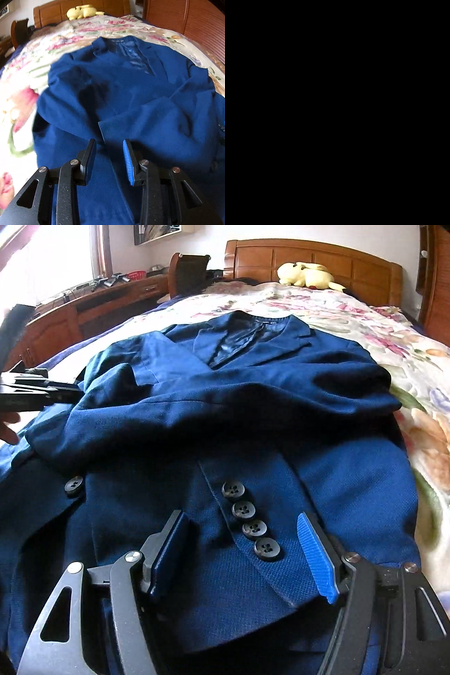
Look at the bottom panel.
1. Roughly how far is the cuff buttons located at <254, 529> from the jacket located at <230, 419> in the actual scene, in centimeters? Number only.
7.1
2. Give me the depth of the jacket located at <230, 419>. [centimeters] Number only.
14.0
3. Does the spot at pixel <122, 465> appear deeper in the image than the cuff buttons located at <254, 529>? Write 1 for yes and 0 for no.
1
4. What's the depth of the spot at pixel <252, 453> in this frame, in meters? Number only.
0.142
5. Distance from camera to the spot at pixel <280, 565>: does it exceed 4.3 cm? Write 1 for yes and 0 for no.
1
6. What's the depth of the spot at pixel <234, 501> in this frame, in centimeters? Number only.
11.6
